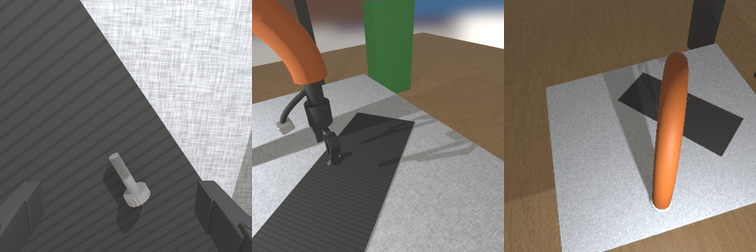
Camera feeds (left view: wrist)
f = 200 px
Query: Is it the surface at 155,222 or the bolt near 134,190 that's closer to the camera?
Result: the bolt near 134,190
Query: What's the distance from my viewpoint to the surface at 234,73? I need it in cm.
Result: 18.2 cm
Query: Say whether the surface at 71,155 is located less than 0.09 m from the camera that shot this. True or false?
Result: false
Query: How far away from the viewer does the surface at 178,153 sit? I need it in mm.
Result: 194 mm
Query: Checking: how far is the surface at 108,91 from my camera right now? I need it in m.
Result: 0.176 m
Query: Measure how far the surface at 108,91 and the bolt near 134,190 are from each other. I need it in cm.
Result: 9.2 cm
